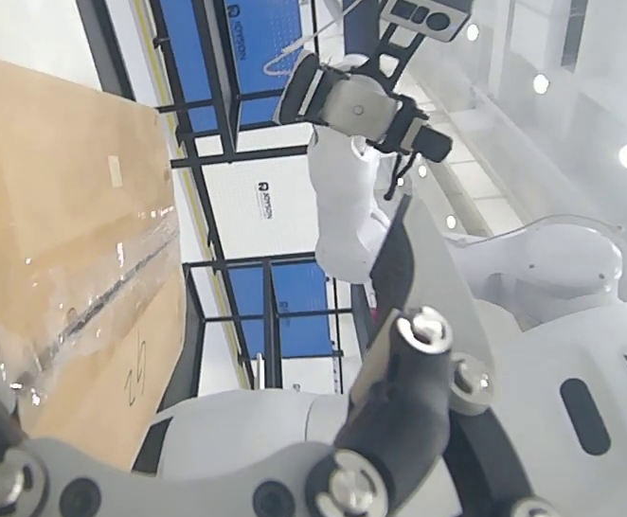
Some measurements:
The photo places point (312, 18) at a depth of 283.8 centimetres.
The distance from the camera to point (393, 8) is 37.8 centimetres.
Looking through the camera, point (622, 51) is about 418.5 centimetres away.
